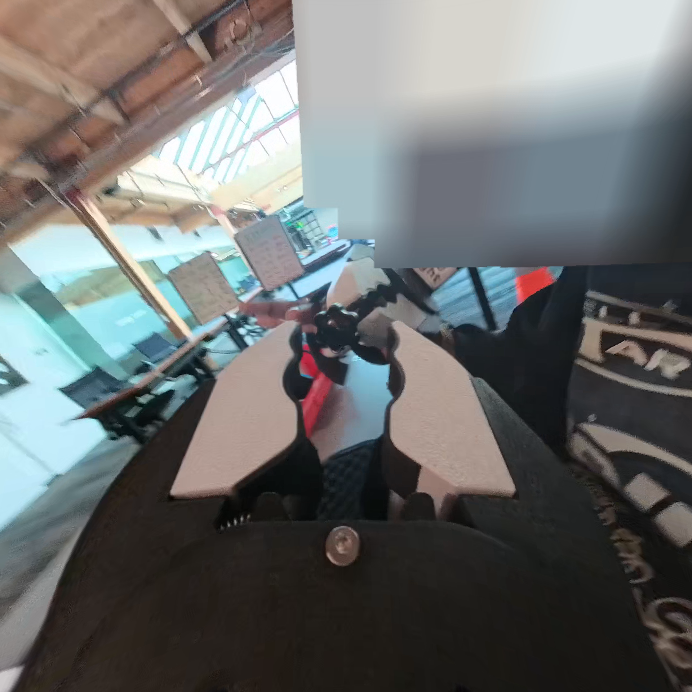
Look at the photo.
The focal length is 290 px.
(1) Compute the norm of the vector from the surface at 415,310 to the surface at 291,399. [cm] No need to be exact. Digits only.
Solution: 15
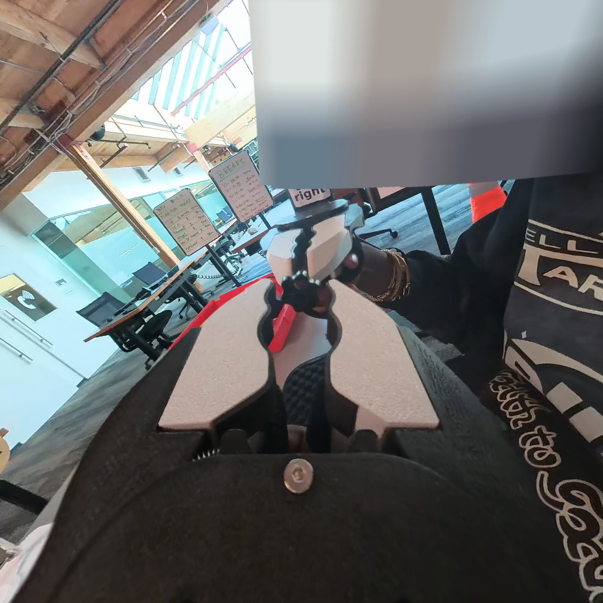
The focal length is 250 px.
(2) Compute the norm of the vector from the surface at 398,272 to the surface at 593,277. [cm] No need to be exact. Digits only.
Solution: 15
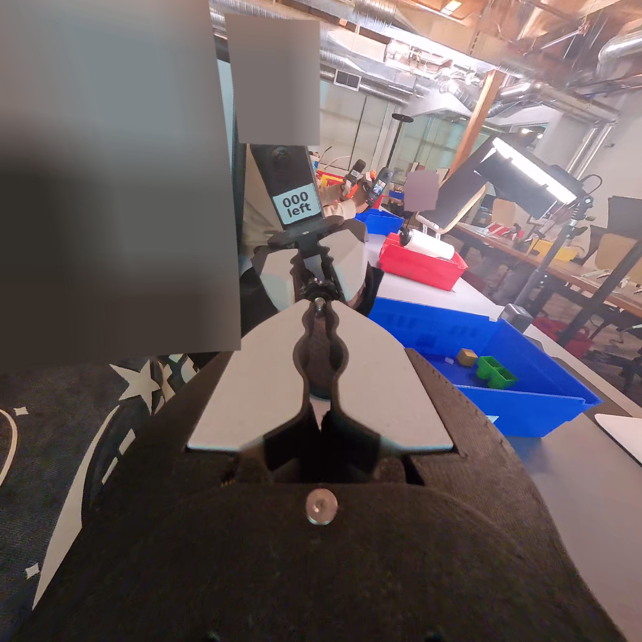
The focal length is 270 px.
(3) Compute the norm of the vector from the surface at 620,119 to the surface at 112,607. [cm] No need to be exact. Digits only.
Solution: 698
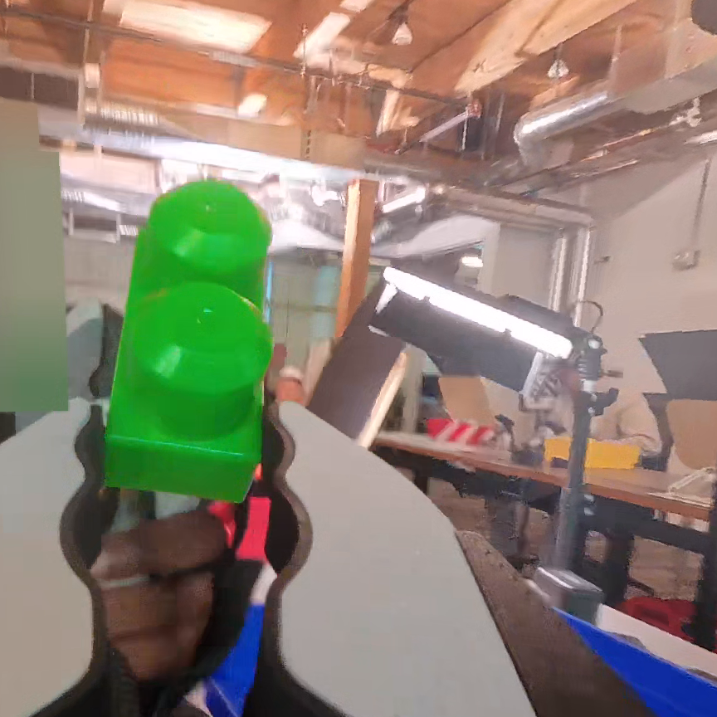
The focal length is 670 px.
(4) Compute the norm of the vector from the surface at 448,621 to the surface at 674,592. [cm] No need to be exact. Digits only.
Solution: 366
